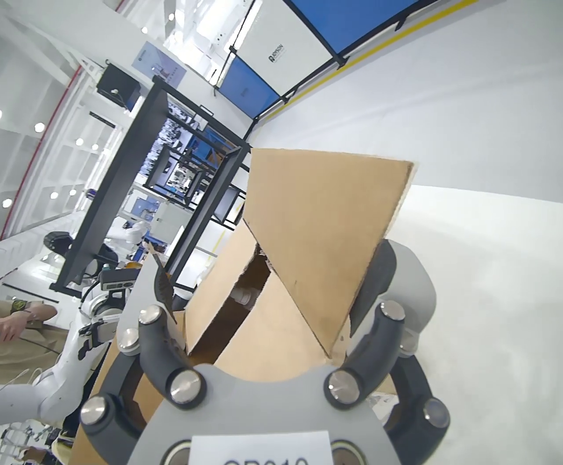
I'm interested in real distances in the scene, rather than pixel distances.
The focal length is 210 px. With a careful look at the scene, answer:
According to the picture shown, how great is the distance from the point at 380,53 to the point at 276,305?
8.240ft

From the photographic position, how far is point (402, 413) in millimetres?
66

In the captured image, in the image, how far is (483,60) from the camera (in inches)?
36.91

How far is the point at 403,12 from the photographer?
5.201 ft

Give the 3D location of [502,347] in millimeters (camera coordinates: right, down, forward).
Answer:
(207, 104, 178)

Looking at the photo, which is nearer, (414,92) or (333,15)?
(414,92)

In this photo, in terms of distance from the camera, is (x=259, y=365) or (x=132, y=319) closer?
(x=132, y=319)

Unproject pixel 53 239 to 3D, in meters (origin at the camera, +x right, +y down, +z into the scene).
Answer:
(-1.509, 0.038, 1.348)

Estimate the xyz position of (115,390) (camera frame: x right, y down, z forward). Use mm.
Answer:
(-53, 51, 67)

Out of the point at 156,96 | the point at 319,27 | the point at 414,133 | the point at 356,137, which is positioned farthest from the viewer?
the point at 319,27

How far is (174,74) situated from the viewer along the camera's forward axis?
307.4cm

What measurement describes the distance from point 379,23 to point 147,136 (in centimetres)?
232.5

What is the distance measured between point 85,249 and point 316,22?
280.8cm

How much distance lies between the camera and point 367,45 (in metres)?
2.052

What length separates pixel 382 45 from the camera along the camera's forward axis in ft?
5.997

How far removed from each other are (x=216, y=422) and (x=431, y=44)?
6.969 ft

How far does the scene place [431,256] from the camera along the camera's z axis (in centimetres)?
26.3

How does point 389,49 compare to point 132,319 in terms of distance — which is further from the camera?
point 389,49

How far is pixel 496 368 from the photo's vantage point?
0.572 ft

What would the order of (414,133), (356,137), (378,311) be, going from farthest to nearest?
1. (356,137)
2. (414,133)
3. (378,311)

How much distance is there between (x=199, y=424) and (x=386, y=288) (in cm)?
7.0

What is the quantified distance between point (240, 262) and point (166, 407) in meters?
0.234

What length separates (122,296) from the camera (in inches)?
18.13
